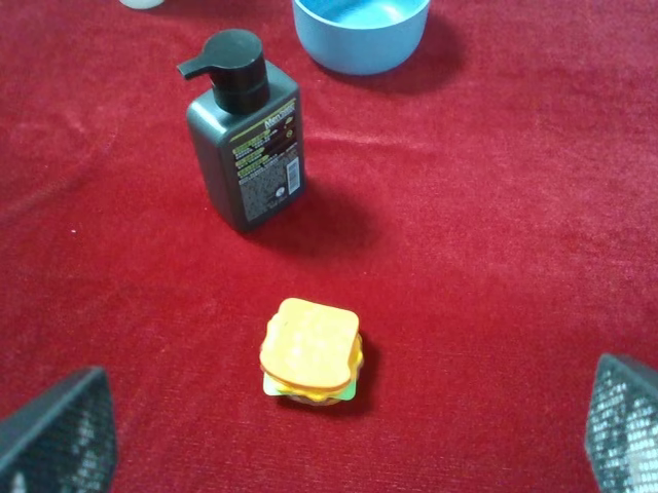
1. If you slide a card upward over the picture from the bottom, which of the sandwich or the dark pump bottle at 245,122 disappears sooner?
the sandwich
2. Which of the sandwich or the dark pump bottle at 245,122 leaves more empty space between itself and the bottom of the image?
the dark pump bottle
